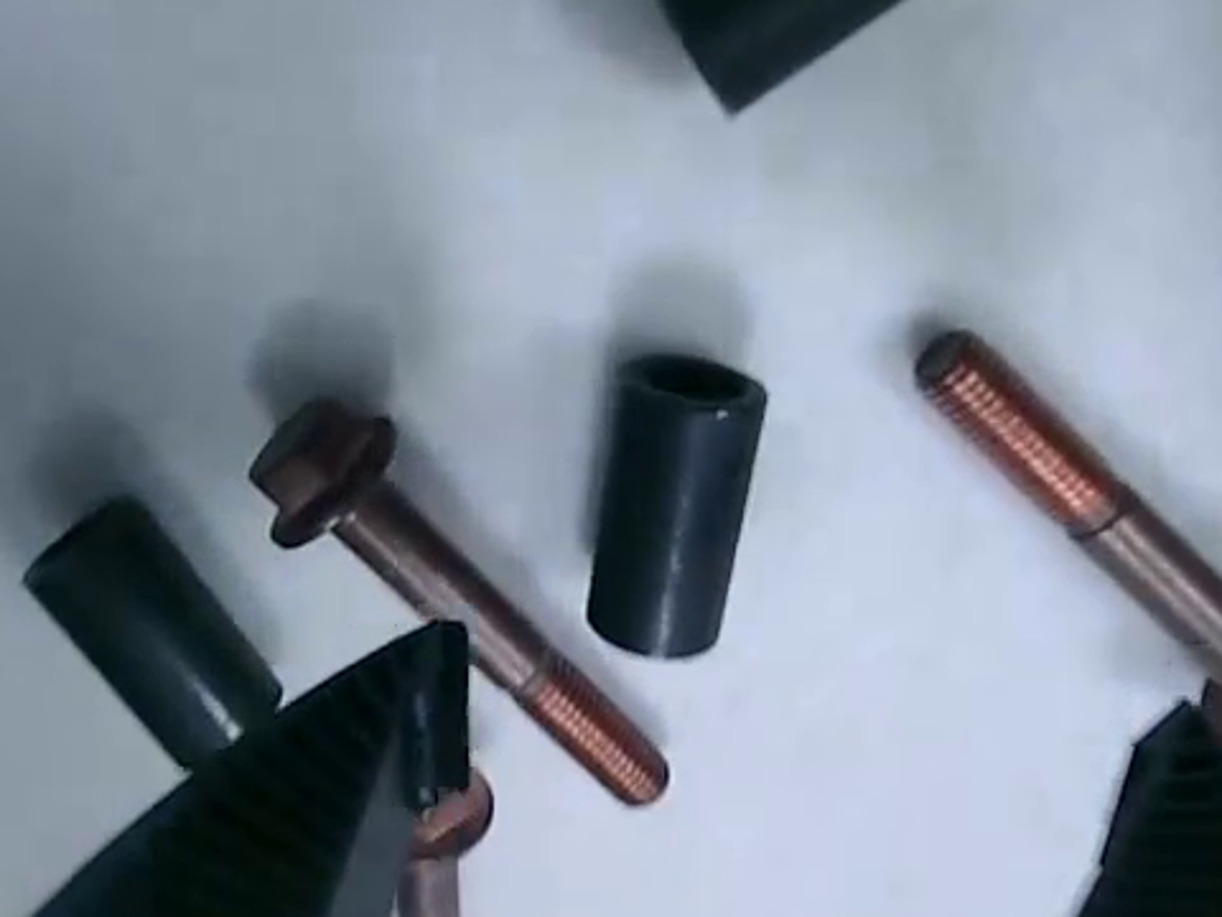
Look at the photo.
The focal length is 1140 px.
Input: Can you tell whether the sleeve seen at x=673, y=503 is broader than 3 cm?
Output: no
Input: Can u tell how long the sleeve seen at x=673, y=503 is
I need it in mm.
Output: 36 mm.
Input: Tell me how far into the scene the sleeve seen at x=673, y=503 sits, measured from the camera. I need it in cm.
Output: Looks like 13 cm.
